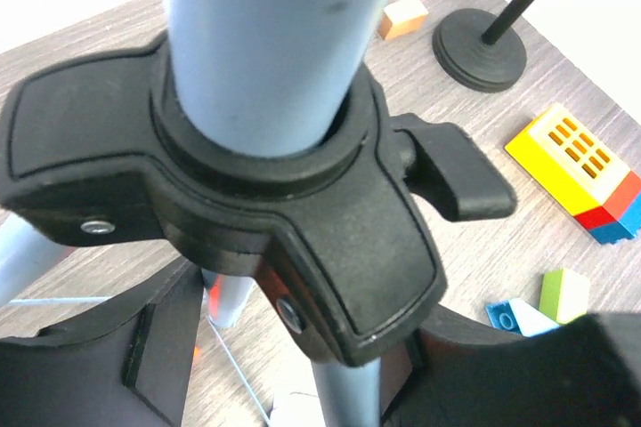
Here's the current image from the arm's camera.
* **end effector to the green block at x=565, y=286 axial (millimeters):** 82
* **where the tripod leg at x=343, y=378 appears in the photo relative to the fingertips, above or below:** below
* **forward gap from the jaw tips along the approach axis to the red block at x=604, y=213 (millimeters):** 150
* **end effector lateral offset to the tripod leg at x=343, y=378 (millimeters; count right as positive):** 16
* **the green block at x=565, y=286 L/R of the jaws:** right
